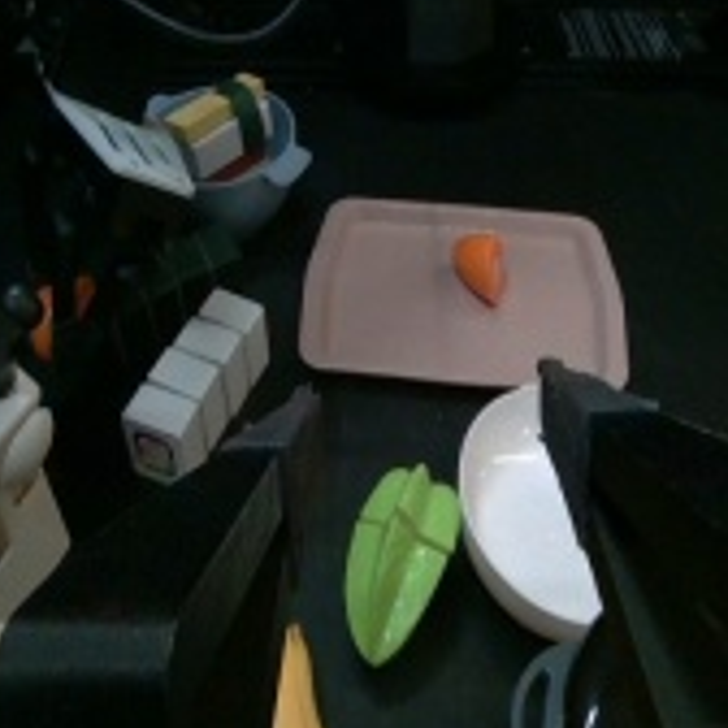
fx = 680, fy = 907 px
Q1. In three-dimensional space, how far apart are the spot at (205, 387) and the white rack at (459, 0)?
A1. I can't spot any white rack.

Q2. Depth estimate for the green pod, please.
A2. Looking through the camera, the green pod is about 0.351 m away.

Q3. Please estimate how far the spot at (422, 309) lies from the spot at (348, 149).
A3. The distance from the spot at (422, 309) to the spot at (348, 149) is 0.190 m.

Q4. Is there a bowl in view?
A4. yes

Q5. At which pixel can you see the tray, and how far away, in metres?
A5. (383, 305), 0.520 m

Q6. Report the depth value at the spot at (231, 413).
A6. The distance between the lens and the spot at (231, 413) is 0.445 m.

